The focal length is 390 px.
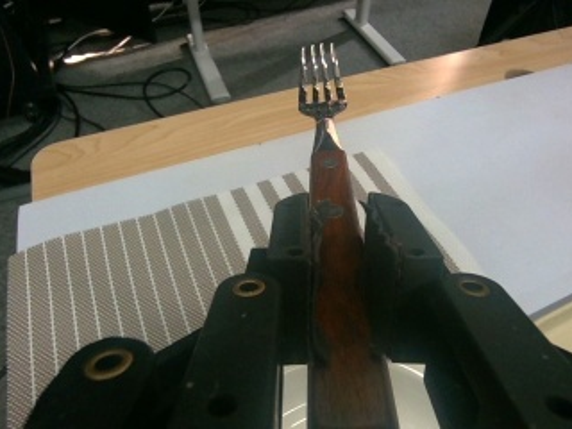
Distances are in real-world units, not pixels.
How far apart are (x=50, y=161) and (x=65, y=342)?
0.641 feet

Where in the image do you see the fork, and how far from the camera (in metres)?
(329, 179), 0.145 metres

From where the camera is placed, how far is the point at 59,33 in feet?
5.252

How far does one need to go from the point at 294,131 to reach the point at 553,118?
10.32 inches

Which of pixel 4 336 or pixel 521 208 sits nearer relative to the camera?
pixel 521 208

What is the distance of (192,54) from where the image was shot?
155.0cm

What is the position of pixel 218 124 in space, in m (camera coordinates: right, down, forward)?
(-0.068, -0.092, 0.397)

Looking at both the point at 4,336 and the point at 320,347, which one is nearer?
the point at 320,347

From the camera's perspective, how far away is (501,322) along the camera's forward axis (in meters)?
0.062

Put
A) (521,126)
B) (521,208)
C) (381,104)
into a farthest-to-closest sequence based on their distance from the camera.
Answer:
(381,104) > (521,126) > (521,208)

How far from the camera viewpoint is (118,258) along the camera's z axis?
27.2cm

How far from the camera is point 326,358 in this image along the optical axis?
8.0 centimetres

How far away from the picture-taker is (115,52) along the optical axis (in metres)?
1.535

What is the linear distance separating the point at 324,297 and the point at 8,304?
0.247 metres

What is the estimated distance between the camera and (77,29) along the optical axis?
1.620 m

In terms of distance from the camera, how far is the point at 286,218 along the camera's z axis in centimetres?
9.5

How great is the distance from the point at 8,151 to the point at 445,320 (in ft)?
4.625

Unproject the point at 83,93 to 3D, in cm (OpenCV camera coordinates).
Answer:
(-71.4, -42.6, 138.6)
